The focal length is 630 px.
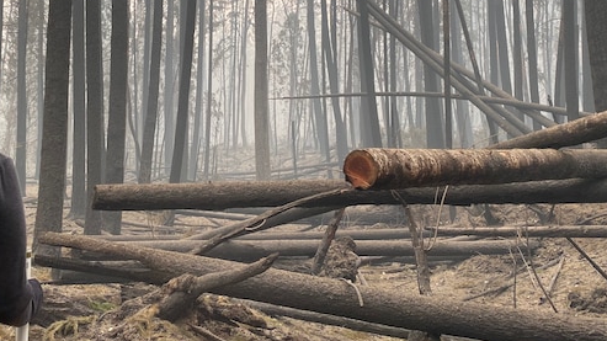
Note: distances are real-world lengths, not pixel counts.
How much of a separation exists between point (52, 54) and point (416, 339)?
6007 mm

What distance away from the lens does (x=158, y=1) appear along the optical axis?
42.6 ft

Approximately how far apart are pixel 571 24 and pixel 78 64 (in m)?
10.1

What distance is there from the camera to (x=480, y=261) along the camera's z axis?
369 inches

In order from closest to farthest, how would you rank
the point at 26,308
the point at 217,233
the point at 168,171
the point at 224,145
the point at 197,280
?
the point at 26,308 → the point at 197,280 → the point at 217,233 → the point at 168,171 → the point at 224,145

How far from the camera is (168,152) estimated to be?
35851 mm

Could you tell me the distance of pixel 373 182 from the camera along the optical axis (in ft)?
13.0

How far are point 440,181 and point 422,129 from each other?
22154 mm

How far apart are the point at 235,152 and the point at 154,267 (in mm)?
35614

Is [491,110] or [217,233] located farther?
[491,110]

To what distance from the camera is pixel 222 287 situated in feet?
16.1

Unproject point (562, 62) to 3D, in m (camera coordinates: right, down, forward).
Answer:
(6.58, -2.76, 16.42)

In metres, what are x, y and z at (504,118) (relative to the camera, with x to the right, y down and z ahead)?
(4.17, -1.08, 13.35)

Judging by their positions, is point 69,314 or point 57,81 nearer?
point 69,314

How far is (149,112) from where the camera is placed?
1286 centimetres

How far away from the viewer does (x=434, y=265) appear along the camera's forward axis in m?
9.63

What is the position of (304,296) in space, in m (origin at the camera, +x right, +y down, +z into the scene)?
(0.01, 1.00, 5.02)

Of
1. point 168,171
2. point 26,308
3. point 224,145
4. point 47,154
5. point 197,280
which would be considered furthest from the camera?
point 224,145

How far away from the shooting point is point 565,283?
807 cm

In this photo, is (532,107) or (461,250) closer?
(461,250)

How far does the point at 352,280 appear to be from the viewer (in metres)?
6.62

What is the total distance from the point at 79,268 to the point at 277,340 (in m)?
2.06

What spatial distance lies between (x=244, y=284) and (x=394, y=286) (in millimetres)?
3827
